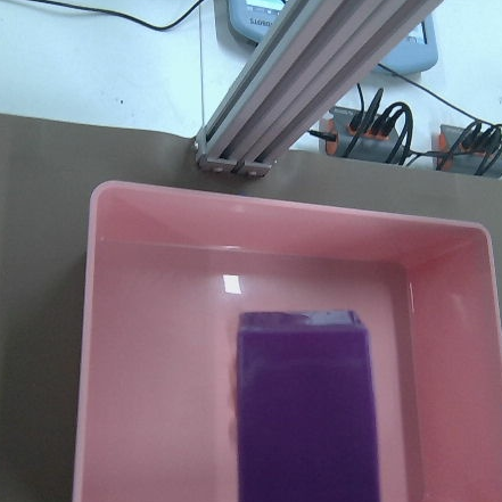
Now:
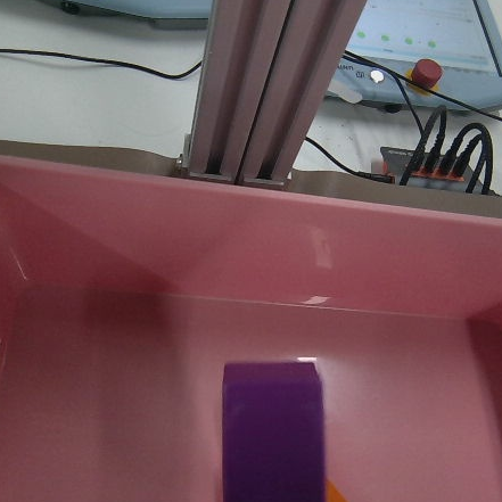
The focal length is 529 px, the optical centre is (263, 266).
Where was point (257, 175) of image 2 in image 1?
[254, 160]
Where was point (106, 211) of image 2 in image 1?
[176, 208]
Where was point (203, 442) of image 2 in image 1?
[220, 342]
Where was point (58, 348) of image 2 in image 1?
[125, 284]
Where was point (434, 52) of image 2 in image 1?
hidden
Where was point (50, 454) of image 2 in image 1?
[129, 352]
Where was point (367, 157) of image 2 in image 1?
hidden
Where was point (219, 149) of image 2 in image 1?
[232, 147]
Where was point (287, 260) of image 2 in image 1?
[278, 231]
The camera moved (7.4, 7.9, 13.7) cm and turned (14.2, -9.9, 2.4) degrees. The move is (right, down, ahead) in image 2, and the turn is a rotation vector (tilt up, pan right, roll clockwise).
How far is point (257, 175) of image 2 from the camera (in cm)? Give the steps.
Same point in image 1: (254, 160)
Lens distortion: small
With the camera's turn undone = (254, 160) rotated by (-14.2, 9.9, -2.4) degrees = (344, 291)
Parallax in y = 291 − 175 = 116 px
Pixels from centre = 291 − 266 = 25 px
Depth = (focal length × move down − pixels from centre × move ahead) / parallax = (529 × 7.9 − 25 × 13.7) / 116 = (4179.1 − 342.5) / 116 = 3836.6 / 116 = 33.1 cm
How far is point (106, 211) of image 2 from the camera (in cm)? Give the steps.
Same point in image 1: (176, 208)
Lens distortion: small
With the camera's turn undone = (176, 208) rotated by (-14.2, 9.9, -2.4) degrees = (269, 342)
Parallax in x = 269 − 106 = 163 px
Pixels from centre = 269 − 263 = 6 px
Depth = (focal length × move right − pixels from centre × move ahead) / parallax = (529 × 7.4 − 6 × 13.7) / 163 = (3914.6 − 82.2) / 163 = 3832.4 / 163 = 23.5 cm
